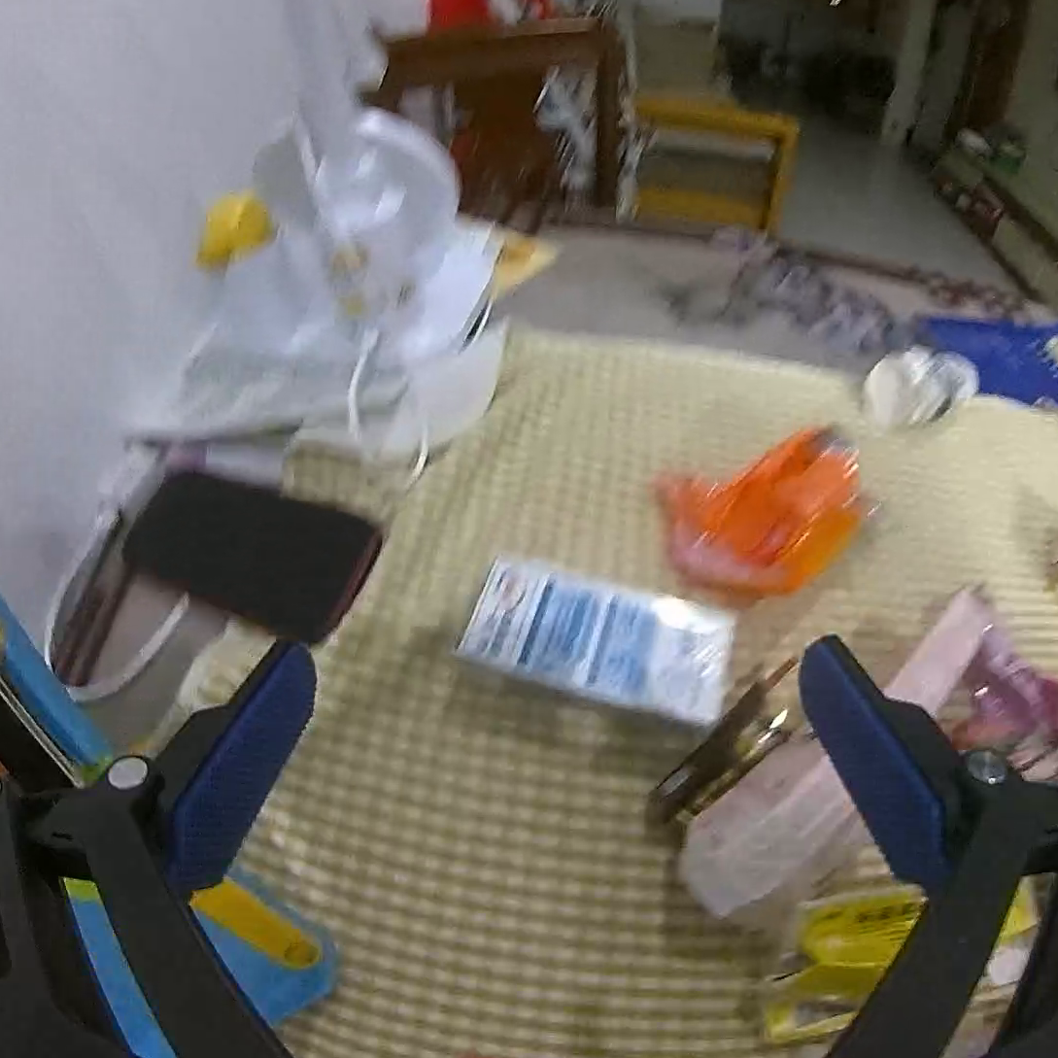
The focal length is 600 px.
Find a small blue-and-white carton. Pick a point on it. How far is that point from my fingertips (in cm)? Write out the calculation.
Where the fingertips would meet: pixel (559, 629), depth ≈ 13.1 cm
Small blue-and-white carton: pixel (598, 652), depth ≈ 24.0 cm
Ahead = object depth − fingertip depth = 24.0 − 13.1 = 10.9 cm
Right of the fingertips ≈ 1.6 cm
Down from the fingertips ≈ 3.9 cm
Total distance = √(ahead² + right² + down²) = √(10.9² + 1.6² + 3.9²) = 11.7 cm
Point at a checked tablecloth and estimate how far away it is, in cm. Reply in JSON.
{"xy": [526, 836], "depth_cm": 21.9}
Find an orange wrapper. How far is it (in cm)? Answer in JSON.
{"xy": [759, 516], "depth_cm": 29.0}
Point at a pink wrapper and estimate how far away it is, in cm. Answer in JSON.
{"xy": [817, 788], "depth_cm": 17.9}
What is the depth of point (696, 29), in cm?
264.4
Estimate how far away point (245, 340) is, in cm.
38.9
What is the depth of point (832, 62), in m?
4.064
